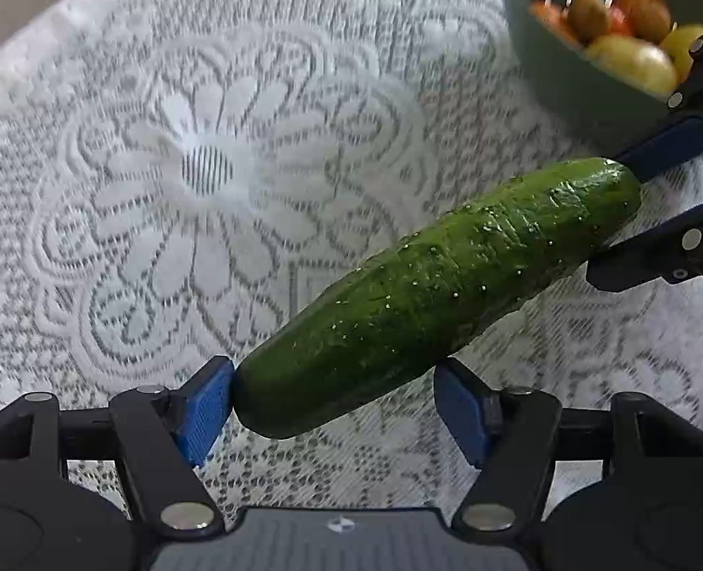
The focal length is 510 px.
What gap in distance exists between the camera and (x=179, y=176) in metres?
0.28

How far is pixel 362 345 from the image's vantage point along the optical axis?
0.14m

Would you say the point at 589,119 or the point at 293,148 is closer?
the point at 589,119

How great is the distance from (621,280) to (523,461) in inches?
3.94

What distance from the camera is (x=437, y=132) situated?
0.28 metres

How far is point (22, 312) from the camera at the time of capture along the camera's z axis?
0.856 ft

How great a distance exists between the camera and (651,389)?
0.721ft

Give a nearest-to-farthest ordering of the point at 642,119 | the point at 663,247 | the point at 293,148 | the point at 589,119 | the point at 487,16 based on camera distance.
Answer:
1. the point at 663,247
2. the point at 642,119
3. the point at 589,119
4. the point at 293,148
5. the point at 487,16

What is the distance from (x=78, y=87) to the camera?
1.060 ft

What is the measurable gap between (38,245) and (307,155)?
17.8cm

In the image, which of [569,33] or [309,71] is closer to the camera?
[569,33]

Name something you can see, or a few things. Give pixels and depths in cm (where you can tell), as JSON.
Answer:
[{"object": "green bowl", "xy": [556, 75], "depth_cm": 22.5}, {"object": "lace tablecloth", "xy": [199, 170]}, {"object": "long green cucumber", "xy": [441, 295], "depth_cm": 13.7}]

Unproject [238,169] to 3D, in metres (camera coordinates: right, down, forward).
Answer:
(-0.064, -0.065, 0.281)

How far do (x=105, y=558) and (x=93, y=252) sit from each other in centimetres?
25.5

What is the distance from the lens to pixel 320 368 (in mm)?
137

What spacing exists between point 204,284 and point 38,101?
22.5 centimetres

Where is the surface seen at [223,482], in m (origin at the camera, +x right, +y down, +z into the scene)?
(-0.059, 0.093, 0.223)

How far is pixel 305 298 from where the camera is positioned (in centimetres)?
25.1
